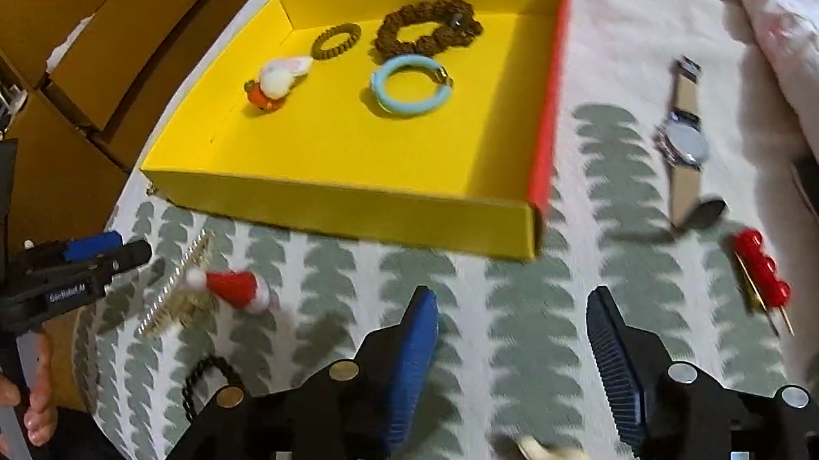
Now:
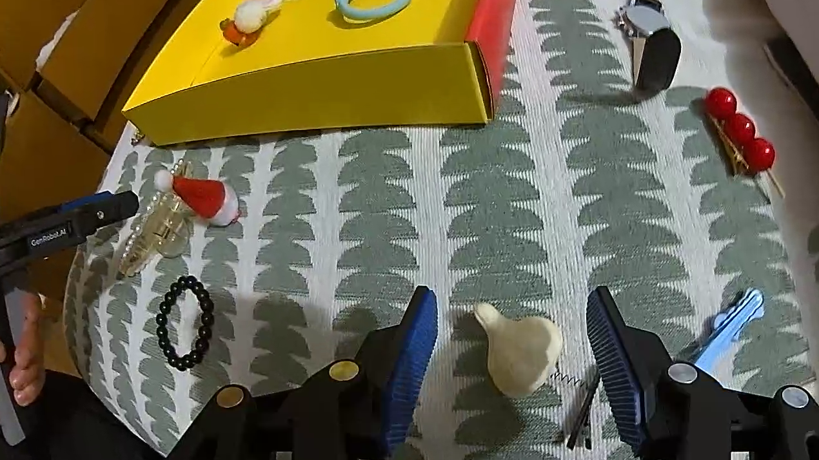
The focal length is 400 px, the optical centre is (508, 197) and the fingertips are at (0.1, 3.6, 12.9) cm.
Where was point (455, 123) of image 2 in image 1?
[500, 255]
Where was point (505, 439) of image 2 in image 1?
out of view
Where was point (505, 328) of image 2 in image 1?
out of view
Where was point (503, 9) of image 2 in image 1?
[553, 137]
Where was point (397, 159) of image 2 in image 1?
[442, 286]
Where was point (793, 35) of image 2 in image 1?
out of view
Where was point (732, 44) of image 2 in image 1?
[762, 164]
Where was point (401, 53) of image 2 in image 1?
[454, 203]
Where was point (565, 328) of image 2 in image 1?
[592, 453]
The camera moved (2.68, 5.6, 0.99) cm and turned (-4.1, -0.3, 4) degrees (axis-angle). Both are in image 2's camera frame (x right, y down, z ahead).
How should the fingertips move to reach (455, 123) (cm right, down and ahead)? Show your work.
Same point in image 1: (500, 255)
Lens distortion: small
With the camera's turn undone = (500, 255) rotated by (4.1, 0.3, -4) degrees = (505, 226)
Parallax in y = 226 - 123 = 103 px
Pixels from centre = 226 - 197 = 29 px
Depth = (focal length * move down - pixels from centre * move ahead) / parallax = (400 * 5.6 - 29 * 0.99) / 103 = (2240 - 28.71) / 103 = 2211.29 / 103 = 21.5 cm
Right of the camera = (x - centre x) * depth / focal length = (455 - 508) * 21.5 / 400 = -2.8 cm
Down from the camera = (y - centre y) * depth / focal length = (123 - 197) * 21.5 / 400 = -4.0 cm
From the fingertips = (right, down, depth) - fingertips = (-2.8, -4.0, 21.5) - (0.1, 3.6, 12.9) = (-2.9, -7.6, 8.6) cm
Between the fingers? no
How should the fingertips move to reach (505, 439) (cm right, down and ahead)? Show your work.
Same point in image 1: out of view, so can't triangulate
Estimated depth: about 14.9 cm
Right of the camera: about -0.1 cm
Down from the camera: about 10.4 cm
From the fingertips = (right, down, depth) - fingertips = (-0.1, 10.4, 14.9) - (0.1, 3.6, 12.9) = (-0.2, 6.8, 2.0) cm
Between the fingers? no
